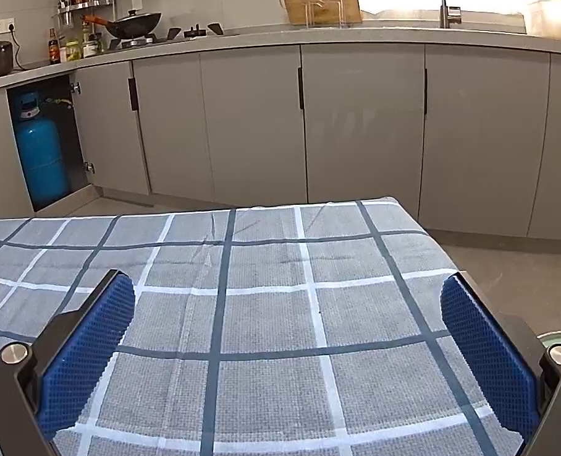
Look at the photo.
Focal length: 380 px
**Question:** Which is closer to the camera if you compare pixel <28, 28> and pixel <206, 123>?
**Answer:** Pixel <206, 123>.

**Question:** Let me check the distance from pixel <28, 28> to pixel <206, 123>. (in m)
**Answer:** 1.51 m.

**Question:** distance from camera to pixel <434, 375> (m)?
**Answer:** 0.31 m.

**Question:** Estimate the camera's range to pixel <508, 345>. (in m)
**Answer:** 0.07 m.

**Question:** Where along the depth axis is pixel <261, 72>, counting from the camera (m)?
**Answer:** 1.30 m.

**Question:** If I drew a straight line from pixel <508, 345> to pixel <434, 375>, how long would it be (m)?
**Answer:** 0.27 m.

